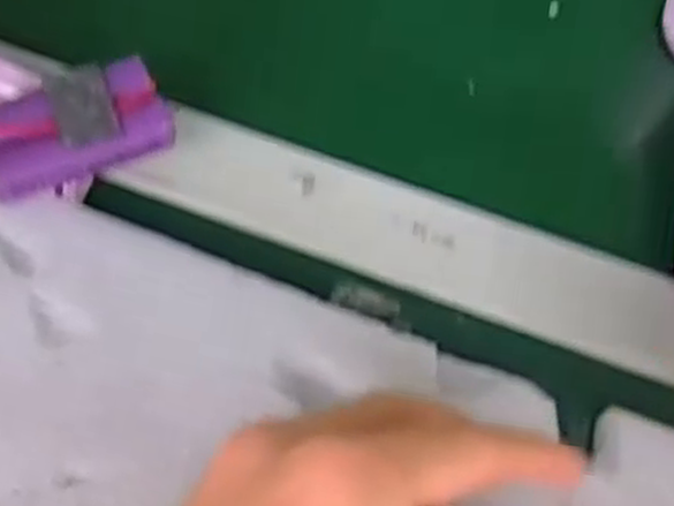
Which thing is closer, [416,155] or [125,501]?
[125,501]

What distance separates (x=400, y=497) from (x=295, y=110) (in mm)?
308

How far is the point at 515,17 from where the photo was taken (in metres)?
0.506

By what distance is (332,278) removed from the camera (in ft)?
1.099

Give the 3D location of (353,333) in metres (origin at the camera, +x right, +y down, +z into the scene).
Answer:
(0.004, 0.027, 0.312)

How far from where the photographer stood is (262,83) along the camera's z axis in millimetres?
476

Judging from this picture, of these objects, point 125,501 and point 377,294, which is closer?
point 125,501

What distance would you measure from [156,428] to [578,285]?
0.160m

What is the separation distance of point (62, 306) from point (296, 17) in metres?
0.237

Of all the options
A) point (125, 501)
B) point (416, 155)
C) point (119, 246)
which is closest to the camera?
point (125, 501)

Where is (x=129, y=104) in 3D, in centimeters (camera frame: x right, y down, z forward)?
(-7.2, -5.1, 32.0)

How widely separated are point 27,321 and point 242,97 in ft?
0.698

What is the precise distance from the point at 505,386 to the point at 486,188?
0.211m

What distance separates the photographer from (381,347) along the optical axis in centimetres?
31.2

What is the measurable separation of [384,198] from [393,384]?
8.1 centimetres

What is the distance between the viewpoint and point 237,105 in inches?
18.50

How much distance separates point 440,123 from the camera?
0.506 m

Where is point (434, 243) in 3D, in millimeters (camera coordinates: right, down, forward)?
(33, -2, 352)

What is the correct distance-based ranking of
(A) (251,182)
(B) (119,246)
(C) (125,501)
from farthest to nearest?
(A) (251,182), (B) (119,246), (C) (125,501)

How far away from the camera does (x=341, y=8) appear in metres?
0.488

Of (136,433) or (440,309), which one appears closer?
(136,433)

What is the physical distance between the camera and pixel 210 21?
456mm

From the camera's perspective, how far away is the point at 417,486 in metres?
0.209
